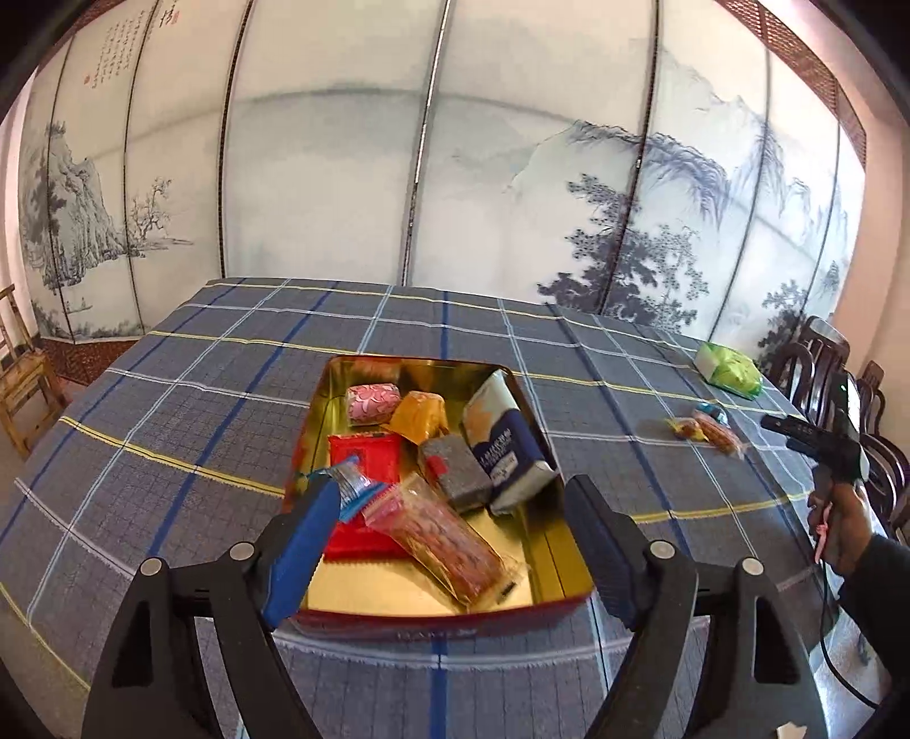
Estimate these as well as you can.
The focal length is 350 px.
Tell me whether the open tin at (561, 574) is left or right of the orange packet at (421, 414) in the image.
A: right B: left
A
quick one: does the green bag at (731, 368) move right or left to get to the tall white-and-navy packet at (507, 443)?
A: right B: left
B
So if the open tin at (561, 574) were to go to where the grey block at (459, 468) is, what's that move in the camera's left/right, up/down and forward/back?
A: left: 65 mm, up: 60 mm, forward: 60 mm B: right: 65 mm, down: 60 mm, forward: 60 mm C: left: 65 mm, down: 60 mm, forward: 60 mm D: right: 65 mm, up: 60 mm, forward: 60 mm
A
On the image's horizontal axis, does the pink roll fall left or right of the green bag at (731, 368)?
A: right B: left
B
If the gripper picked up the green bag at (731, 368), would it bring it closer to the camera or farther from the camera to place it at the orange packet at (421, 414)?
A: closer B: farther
A
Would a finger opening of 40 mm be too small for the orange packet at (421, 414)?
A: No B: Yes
B
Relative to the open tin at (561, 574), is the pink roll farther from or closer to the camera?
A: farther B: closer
A
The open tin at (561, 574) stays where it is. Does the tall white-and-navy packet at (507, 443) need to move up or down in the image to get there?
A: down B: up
A
